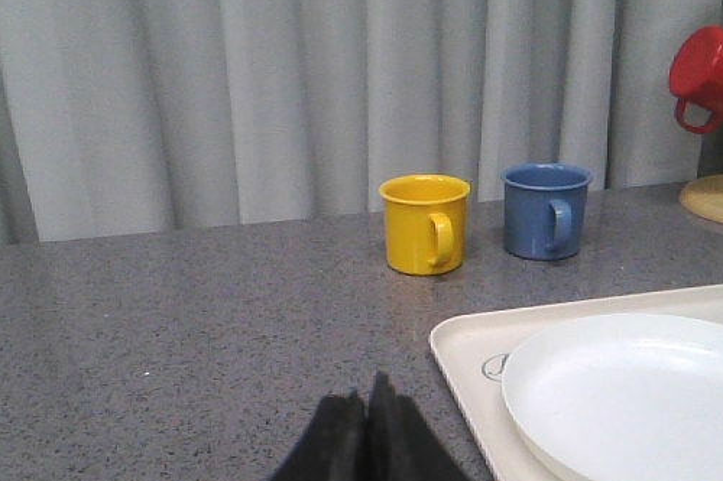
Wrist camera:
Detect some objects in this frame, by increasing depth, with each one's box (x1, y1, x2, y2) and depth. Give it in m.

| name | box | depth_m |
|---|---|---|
| yellow mug | [379, 173, 470, 274] | 0.563 |
| blue mug | [502, 163, 593, 260] | 0.585 |

